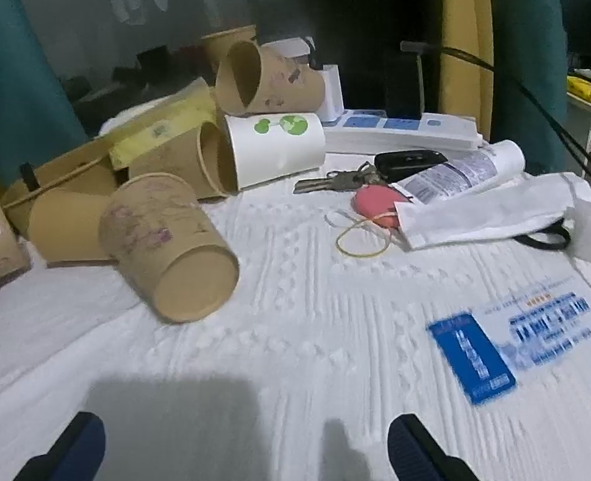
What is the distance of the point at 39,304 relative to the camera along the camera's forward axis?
0.878ft

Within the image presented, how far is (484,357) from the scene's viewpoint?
0.17 metres

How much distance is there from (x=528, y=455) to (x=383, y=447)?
0.07 metres

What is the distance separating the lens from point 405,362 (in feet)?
0.58

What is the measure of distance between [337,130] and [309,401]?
27.7 cm

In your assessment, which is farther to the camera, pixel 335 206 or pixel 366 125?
pixel 366 125

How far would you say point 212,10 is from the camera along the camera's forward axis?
2.995 ft

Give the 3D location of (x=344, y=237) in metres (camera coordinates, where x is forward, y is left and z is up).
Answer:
(0.268, -0.035, 0.003)

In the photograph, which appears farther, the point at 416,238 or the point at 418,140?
the point at 418,140

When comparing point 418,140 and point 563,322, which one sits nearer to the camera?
point 563,322

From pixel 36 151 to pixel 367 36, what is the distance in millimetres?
779

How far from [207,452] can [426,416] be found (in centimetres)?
10.2

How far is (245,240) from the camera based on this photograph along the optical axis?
0.935ft

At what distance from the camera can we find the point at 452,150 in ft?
1.09

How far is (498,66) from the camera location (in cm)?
69.1

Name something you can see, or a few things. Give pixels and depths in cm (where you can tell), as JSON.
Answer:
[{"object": "tube", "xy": [462, 170], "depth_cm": 28.5}, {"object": "blue card", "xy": [475, 357], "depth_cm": 17.1}, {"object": "white table", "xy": [301, 391], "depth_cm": 17.2}, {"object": "rubber band", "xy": [366, 238]}, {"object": "white cup", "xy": [276, 148], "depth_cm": 32.3}]

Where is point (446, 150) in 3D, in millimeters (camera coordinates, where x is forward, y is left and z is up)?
(334, -143, 89)

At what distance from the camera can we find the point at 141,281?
204mm
